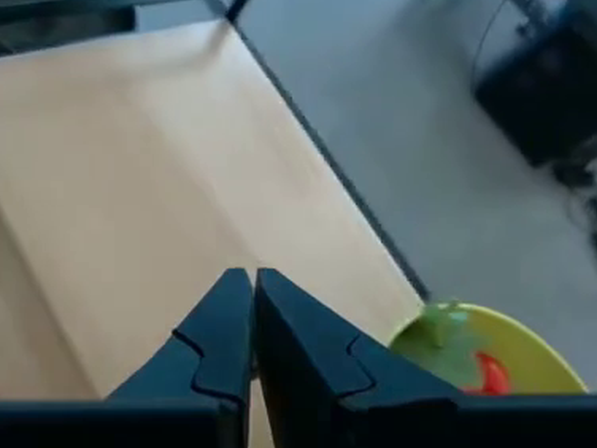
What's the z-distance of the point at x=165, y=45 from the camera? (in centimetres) 30.9 centimetres or so.
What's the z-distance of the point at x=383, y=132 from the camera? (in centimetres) 211.7 centimetres or so.
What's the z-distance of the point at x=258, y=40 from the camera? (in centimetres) 196.5 centimetres or so.
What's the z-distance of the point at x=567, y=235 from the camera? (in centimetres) 249.3 centimetres or so.
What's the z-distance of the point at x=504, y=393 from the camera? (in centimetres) 23.7 centimetres or so.
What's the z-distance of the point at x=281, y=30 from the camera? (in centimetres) 206.5 centimetres or so.
